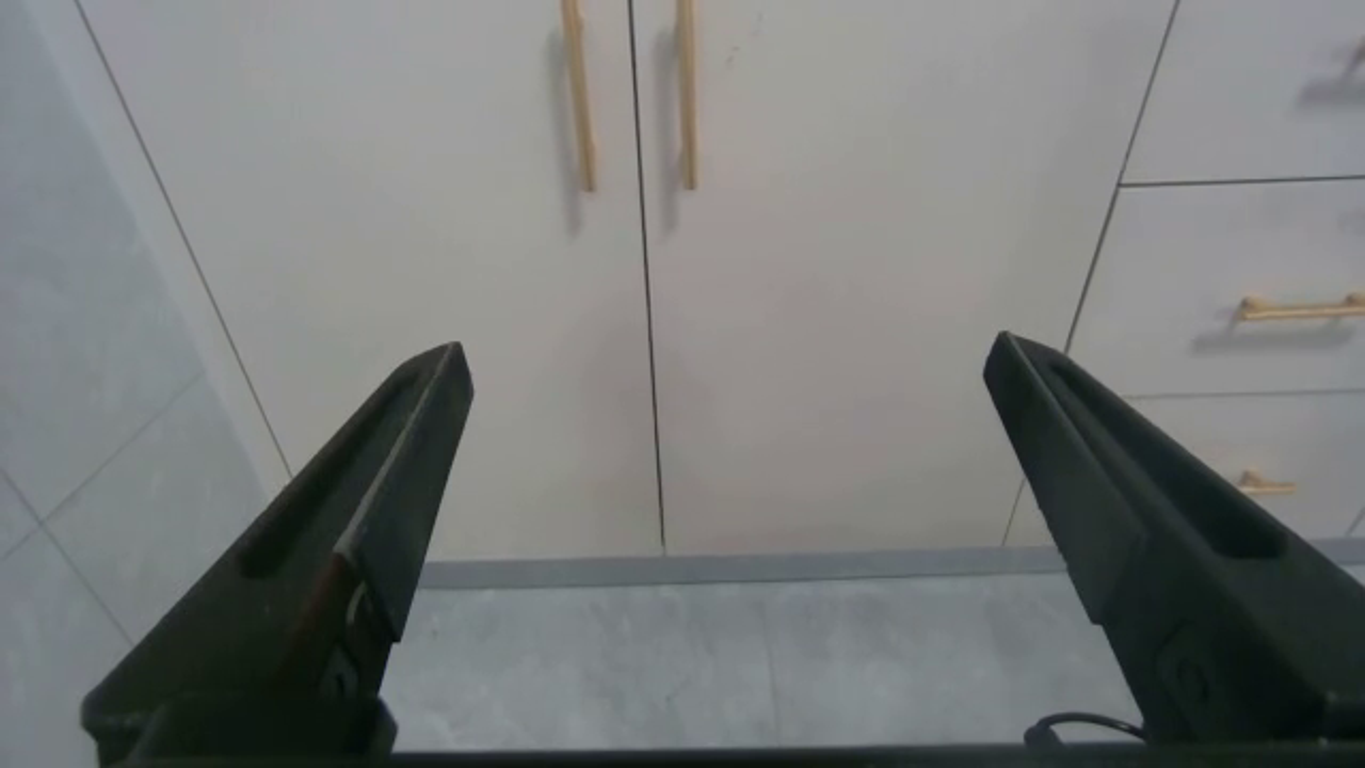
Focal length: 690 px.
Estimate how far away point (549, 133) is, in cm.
54.1
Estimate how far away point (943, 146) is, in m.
0.553
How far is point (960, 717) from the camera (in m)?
0.793
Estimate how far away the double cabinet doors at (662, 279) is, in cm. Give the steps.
Actual span ≈ 79.0 cm
Endpoints: (205, 279), (1084, 279)
Span in pixels = 1084 - 205 = 879 px
Distance from the camera = focal length * actual span / span in pixels = 690 * 79.0 / 879 = 62.0 cm
